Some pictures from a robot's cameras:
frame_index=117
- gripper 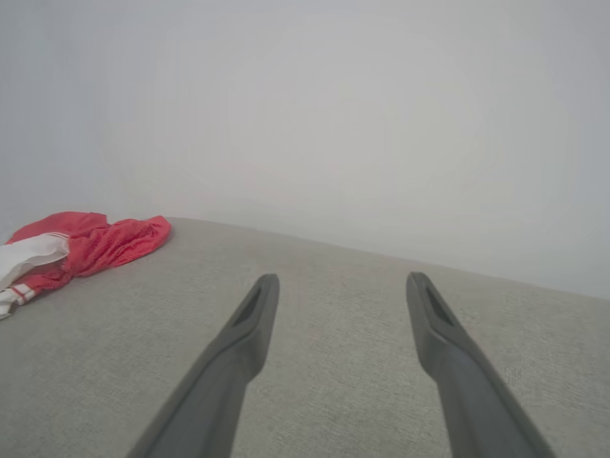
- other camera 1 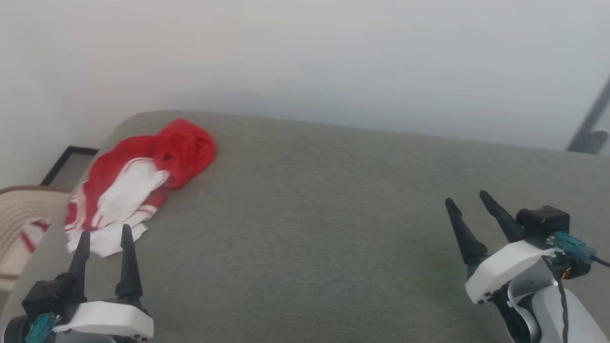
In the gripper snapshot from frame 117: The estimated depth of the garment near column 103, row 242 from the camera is nineteen inches.
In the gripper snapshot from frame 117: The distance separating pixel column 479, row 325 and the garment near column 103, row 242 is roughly twenty inches.
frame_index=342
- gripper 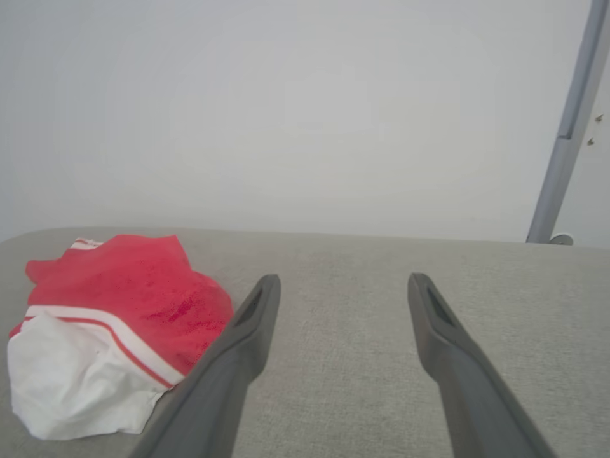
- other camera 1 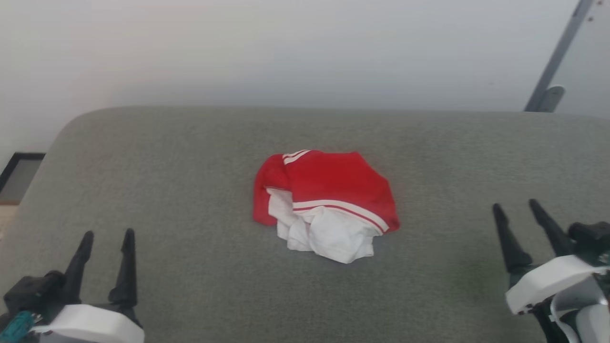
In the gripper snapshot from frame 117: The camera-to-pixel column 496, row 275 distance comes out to twenty-one inches.
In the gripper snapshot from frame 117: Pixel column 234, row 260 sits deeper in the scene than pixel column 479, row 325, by seven inches.
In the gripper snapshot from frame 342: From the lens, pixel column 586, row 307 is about eleven inches away.
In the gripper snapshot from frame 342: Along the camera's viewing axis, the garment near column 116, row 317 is ten inches out.
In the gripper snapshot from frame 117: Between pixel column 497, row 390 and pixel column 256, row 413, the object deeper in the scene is pixel column 256, row 413.
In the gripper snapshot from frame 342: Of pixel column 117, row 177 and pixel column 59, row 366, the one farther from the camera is pixel column 117, row 177.
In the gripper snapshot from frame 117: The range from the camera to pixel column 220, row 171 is twenty-nine inches.
